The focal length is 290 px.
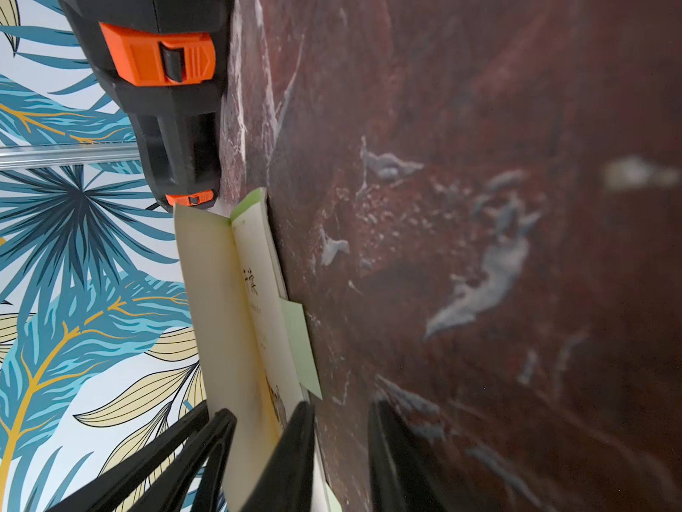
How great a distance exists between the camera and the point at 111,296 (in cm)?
65.4

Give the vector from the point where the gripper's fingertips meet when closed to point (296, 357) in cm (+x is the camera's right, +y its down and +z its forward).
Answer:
(-2.7, 0.7, 7.7)

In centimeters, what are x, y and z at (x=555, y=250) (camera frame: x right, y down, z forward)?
(3.0, -0.1, 4.0)

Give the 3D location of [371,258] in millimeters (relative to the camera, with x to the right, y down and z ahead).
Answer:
(9, 1, 84)

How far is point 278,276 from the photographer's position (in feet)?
0.568

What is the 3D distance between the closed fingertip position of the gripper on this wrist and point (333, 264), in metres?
0.048

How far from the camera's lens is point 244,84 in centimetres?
17.1

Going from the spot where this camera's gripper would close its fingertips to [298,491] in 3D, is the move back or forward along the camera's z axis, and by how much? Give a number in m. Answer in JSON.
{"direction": "back", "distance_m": 0.027}

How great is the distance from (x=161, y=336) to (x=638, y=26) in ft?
2.688

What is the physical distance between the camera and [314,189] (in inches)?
4.36

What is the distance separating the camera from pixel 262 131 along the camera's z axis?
0.157m

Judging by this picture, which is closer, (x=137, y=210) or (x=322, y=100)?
(x=322, y=100)

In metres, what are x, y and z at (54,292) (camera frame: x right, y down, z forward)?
(-0.616, 0.073, 0.616)

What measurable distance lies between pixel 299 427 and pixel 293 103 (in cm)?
10.5

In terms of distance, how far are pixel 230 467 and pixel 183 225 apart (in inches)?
5.36

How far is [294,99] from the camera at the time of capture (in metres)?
0.110

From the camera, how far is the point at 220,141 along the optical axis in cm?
30.9

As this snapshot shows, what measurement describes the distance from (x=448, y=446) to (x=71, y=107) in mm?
800

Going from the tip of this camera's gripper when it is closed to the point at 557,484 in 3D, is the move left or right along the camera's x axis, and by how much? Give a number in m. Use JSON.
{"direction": "right", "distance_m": 0.035}

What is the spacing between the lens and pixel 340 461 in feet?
0.488

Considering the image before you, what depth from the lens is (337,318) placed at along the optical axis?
0.116 metres

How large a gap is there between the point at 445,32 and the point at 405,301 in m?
0.053

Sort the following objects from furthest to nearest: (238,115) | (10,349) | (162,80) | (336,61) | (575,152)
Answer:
(10,349)
(238,115)
(162,80)
(336,61)
(575,152)

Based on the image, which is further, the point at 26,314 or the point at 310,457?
the point at 26,314

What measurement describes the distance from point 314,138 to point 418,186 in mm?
54

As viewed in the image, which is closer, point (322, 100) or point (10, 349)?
point (322, 100)

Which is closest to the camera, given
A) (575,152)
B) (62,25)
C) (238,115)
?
(575,152)
